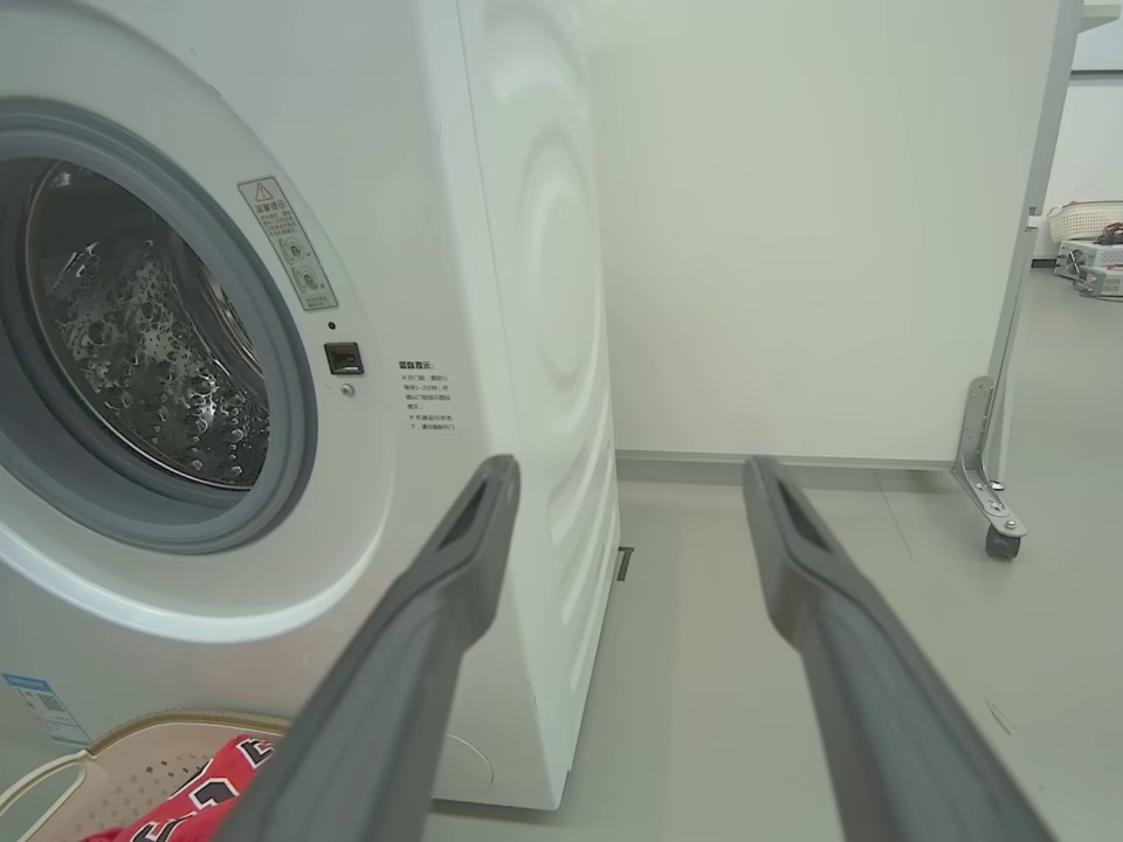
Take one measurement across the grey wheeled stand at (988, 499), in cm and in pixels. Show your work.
Physical size ~ 25.8 cm
Edge pixels: (967, 399), (1001, 558)
Size in pixels = sqrt((1001 - 967)**2 + (558 - 399)**2) = 163 px
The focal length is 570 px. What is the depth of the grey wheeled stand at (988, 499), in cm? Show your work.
Distance = focal length * physical size / size in pixels = 570 * 25.8 / 163 = 90.2 cm
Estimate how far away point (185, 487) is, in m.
0.511
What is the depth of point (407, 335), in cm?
33.6
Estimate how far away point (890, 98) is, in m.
0.755
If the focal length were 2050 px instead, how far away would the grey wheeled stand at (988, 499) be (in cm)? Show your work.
Distance = focal length * physical size / size in pixels = 2050 * 25.8 / 163 = 324.5 cm
